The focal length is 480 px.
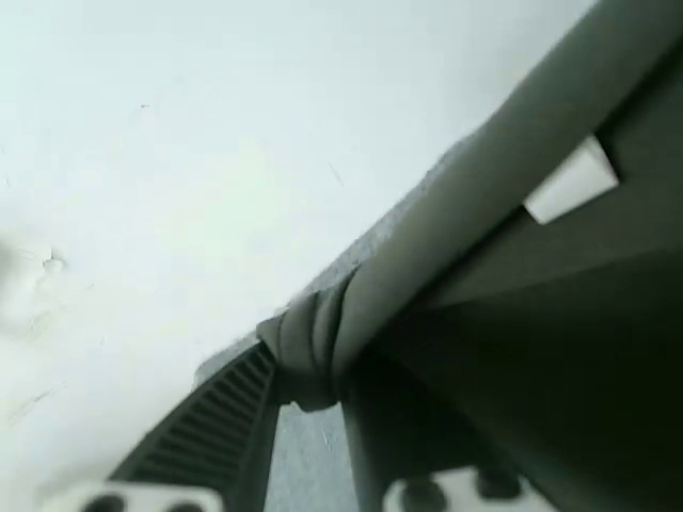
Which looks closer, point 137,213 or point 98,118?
point 98,118

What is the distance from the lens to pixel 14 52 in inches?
9.59

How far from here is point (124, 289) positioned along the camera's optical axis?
1.272 ft

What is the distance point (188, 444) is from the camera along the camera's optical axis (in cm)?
8.9

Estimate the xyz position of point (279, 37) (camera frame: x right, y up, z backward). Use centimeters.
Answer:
(-3.2, 11.7, -25.7)

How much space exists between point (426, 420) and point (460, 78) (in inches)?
9.88

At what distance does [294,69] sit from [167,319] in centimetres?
25.4

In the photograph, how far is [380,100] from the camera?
0.29 meters

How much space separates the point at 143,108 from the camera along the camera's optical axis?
10.84 inches

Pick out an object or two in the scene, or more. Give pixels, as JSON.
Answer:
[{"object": "white tag", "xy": [571, 181]}]

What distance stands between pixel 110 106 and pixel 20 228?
123mm

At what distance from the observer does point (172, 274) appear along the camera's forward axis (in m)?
0.38

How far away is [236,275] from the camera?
0.39 m

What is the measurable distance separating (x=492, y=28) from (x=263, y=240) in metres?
0.21

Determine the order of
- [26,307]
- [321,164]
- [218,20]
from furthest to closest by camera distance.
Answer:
[26,307]
[321,164]
[218,20]

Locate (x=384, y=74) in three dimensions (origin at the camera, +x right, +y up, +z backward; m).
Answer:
(0.026, 0.107, -0.282)

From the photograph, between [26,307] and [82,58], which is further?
[26,307]

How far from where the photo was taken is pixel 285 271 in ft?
1.30
